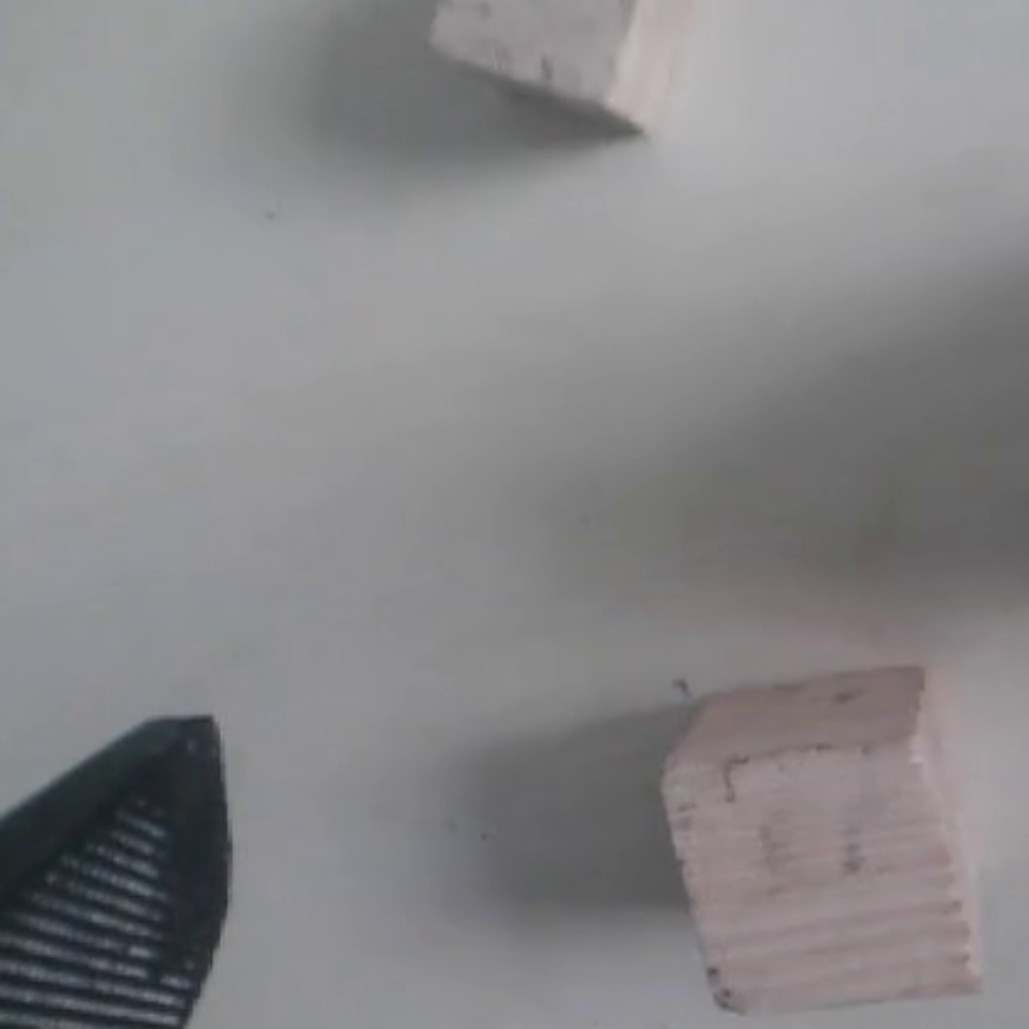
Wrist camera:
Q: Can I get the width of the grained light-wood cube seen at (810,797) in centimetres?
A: 5.0 centimeters
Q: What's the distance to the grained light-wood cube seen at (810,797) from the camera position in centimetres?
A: 22.0 centimeters
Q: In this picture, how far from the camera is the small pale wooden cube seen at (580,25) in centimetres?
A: 22.6 centimeters
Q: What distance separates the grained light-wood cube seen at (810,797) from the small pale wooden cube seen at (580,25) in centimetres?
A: 14.7 centimeters
